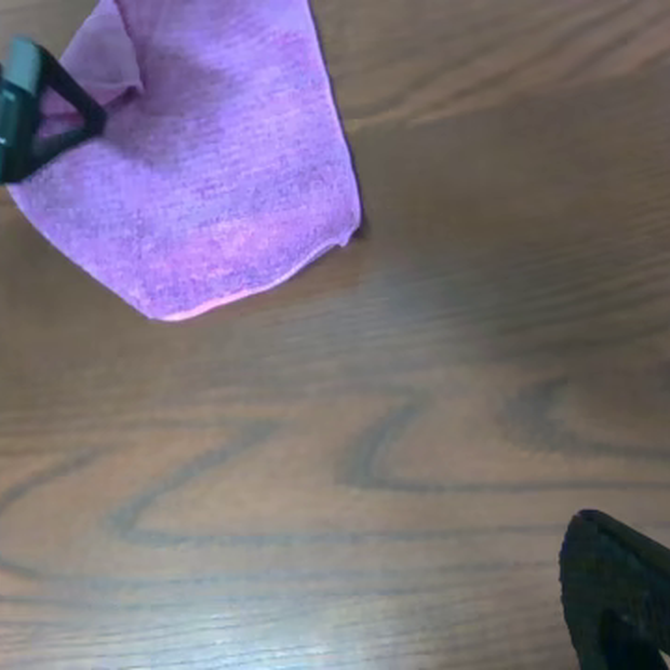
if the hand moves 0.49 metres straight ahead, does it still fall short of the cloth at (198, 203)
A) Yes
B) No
B) No
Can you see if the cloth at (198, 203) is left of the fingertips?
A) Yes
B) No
A) Yes
